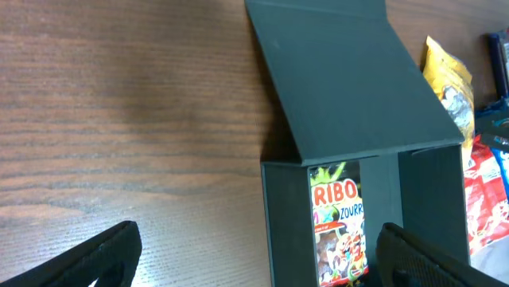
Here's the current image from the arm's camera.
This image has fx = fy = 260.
Tell me how to nudge the arm so it's aiming right at the yellow packet.
right: 26.0 centimetres / up: 0.2 centimetres

The gripper needs to line up with the red bag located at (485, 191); what side-to-side move does that take?
right: 32.6 centimetres

How far does the arm still need to advance before the fingertips are even with the yellow packet?
roughly 28.2 centimetres

